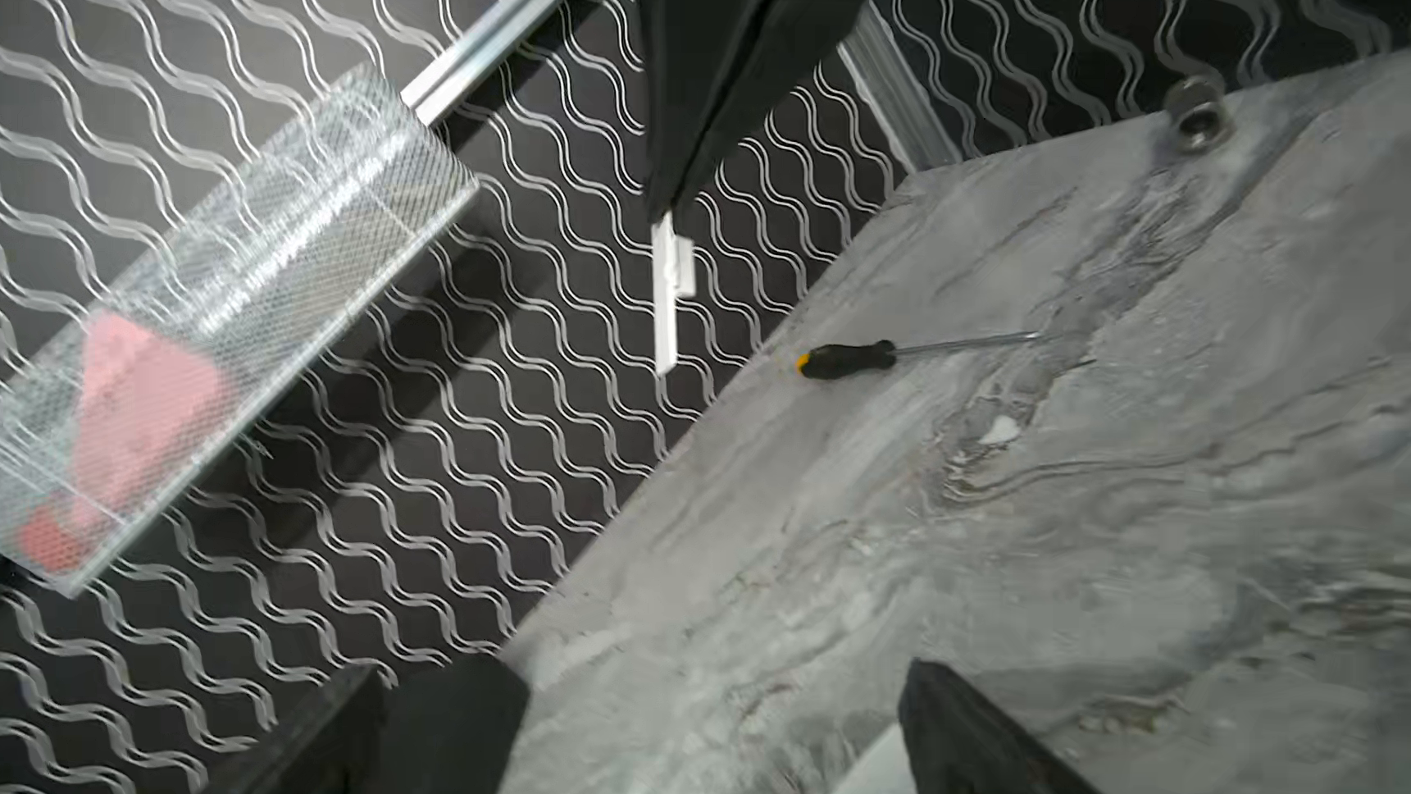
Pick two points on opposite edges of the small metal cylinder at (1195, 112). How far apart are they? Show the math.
Physical span ≈ 4.6 cm
Endpoints: (1184, 80), (1208, 149)
Apparent span = √((1208 − 1184)² + (149 − 80)²) = 73 px
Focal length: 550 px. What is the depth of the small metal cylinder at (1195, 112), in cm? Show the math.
Depth = focal length × physical span / apparent span = 550 × 4.6 / 73 = 34.7 cm
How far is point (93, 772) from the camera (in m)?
0.514
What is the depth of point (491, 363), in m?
0.575
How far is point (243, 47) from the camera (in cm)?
48.1
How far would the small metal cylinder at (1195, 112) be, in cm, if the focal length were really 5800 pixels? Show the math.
Depth = focal length × physical span / apparent span = 5800 × 4.6 / 73 = 365.5 cm
